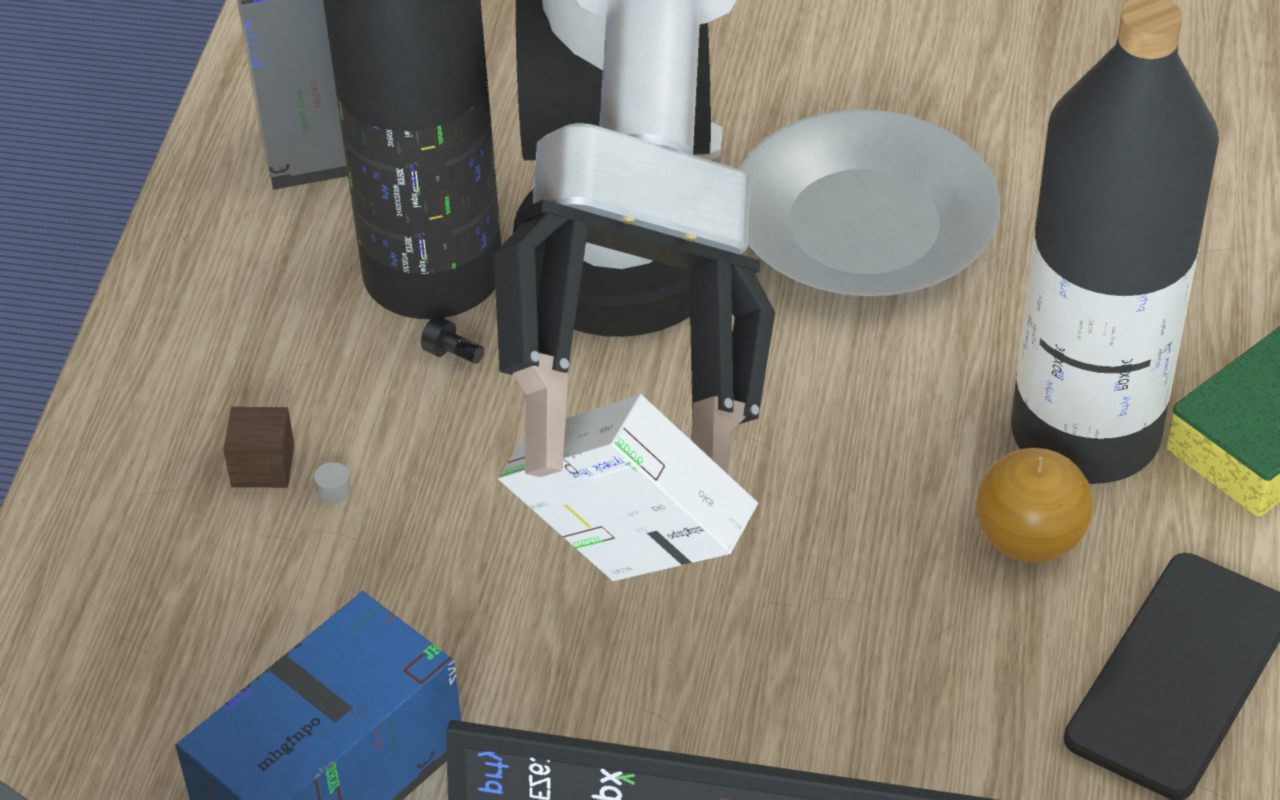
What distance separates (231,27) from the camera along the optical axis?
1805 mm

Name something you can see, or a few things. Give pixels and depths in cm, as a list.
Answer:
- block (259, 447): 150.8 cm
- cap (332, 482): 151.5 cm

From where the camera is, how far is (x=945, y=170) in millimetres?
1678

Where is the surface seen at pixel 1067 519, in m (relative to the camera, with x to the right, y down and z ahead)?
(0.233, 0.065, 1.445)

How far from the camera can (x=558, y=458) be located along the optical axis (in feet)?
3.706

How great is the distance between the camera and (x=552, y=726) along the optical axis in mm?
1416

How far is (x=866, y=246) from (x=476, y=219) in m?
0.249

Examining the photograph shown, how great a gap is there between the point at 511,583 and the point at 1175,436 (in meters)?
0.390

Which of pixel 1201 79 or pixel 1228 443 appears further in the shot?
pixel 1201 79

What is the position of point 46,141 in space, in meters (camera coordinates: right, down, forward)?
(-0.613, -0.267, 2.736)

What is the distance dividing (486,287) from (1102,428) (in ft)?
1.276

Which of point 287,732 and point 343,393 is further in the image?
point 343,393

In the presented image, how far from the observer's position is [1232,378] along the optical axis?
4.990 feet

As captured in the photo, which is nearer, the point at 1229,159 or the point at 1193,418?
the point at 1193,418

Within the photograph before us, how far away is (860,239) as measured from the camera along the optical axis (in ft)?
5.416

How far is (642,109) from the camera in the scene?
3.879ft

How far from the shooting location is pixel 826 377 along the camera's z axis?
5.182 ft

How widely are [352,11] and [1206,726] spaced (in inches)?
23.59
